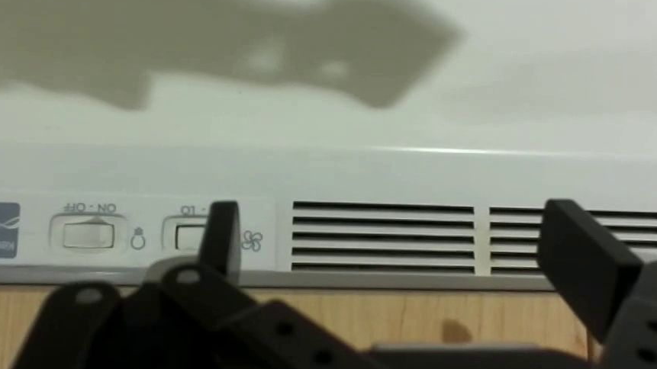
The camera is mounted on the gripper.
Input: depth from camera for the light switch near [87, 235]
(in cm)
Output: 22.7
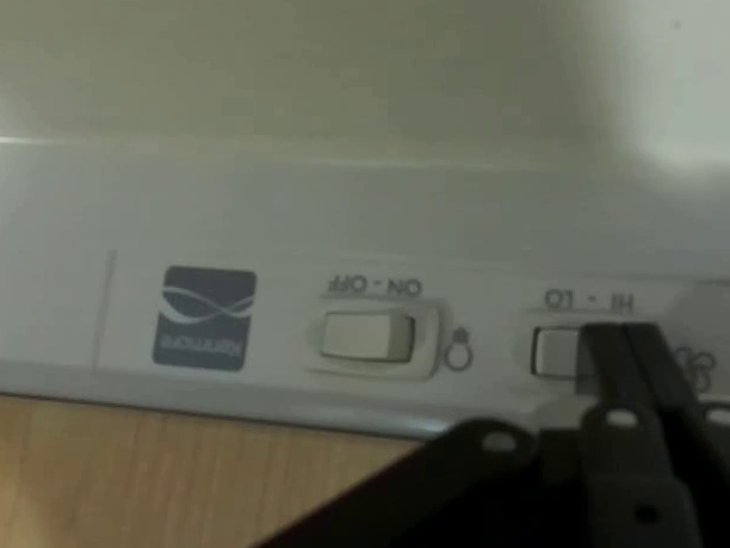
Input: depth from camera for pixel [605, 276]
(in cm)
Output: 17.6
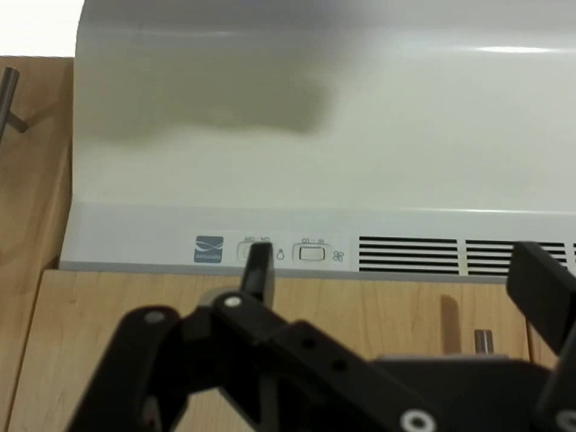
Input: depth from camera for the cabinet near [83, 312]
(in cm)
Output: 35.0
